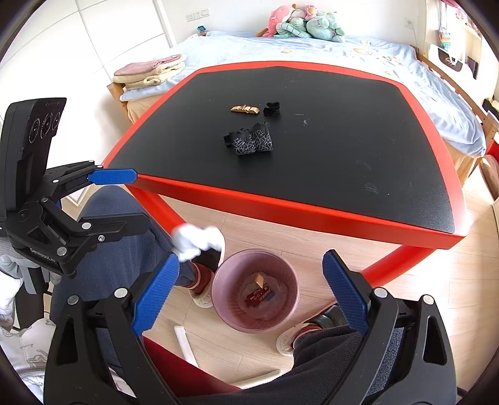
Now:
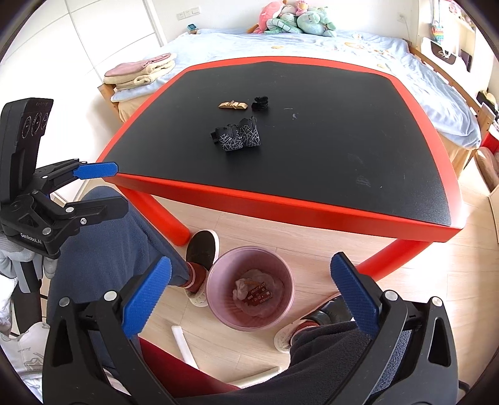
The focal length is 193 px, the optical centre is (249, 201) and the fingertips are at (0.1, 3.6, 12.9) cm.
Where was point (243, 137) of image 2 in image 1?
[256, 142]
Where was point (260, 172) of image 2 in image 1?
[272, 176]
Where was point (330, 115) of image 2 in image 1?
[340, 121]
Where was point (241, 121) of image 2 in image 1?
[254, 126]
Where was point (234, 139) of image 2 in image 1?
[248, 143]
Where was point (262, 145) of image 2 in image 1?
[274, 150]
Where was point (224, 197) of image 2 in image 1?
[235, 200]
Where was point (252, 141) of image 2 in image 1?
[264, 146]
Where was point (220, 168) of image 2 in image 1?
[232, 171]
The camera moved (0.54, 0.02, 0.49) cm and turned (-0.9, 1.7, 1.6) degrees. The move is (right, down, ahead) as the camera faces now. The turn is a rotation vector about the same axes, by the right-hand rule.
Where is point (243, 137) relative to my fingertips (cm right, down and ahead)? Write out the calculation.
Match in image 1: (256, 142)
Lens distortion: small
With the camera's turn undone = (256, 142) rotated by (0.9, -1.7, -1.6) degrees = (249, 139)
Disparity in x = 249 - 243 = 6 px, too small to triangulate
Depth: about 24.4 cm
Right of the camera: about -0.7 cm
Down from the camera: about -8.5 cm
From the fingertips = (right, down, depth) - fingertips = (-0.7, -8.5, 24.4) - (0.1, 3.6, 12.9) = (-0.8, -12.1, 11.5) cm
If I closed now, would that point be between the fingertips? no
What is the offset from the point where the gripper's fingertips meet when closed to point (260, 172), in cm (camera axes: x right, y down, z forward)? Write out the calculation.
Match in image 1: (272, 176)
Lens distortion: small
With the camera's turn undone = (272, 176) rotated by (0.9, -1.7, -1.6) degrees = (266, 172)
Disparity in x = 266 - 260 = 6 px, too small to triangulate
Depth: about 23.4 cm
Right of the camera: about 1.5 cm
Down from the camera: about -3.7 cm
From the fingertips = (right, down, depth) - fingertips = (1.5, -3.7, 23.4) - (0.1, 3.6, 12.9) = (1.4, -7.3, 10.5) cm
If I closed now, would that point be between the fingertips? no
